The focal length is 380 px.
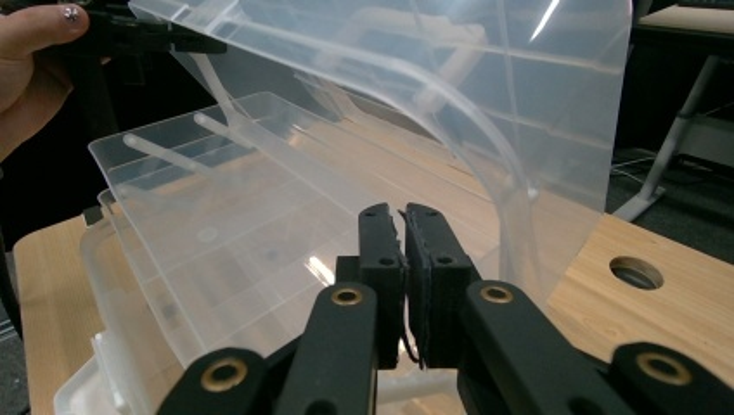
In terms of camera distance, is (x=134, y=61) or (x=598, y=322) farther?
(x=598, y=322)

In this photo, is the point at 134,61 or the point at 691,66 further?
the point at 691,66

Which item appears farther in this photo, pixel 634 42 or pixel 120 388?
pixel 634 42

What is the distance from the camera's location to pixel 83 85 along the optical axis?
0.304 meters

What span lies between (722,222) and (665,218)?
0.196 metres

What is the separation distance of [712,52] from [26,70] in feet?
3.857

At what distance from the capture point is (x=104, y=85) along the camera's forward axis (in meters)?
0.315

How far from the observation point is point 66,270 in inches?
16.89

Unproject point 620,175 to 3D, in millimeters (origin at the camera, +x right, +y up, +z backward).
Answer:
(1174, 147, -1724)

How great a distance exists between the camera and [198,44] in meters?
0.297

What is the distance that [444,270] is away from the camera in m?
0.076

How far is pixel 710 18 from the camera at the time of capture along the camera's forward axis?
3.200 ft

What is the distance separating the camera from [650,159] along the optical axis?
171.2 centimetres

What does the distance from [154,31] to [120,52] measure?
0.092ft

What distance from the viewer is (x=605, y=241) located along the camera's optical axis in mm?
441

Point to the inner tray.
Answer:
(243, 215)

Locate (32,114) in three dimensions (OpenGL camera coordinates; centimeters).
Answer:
(-25.2, 7.0, -28.1)

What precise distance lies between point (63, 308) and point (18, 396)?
89.1cm
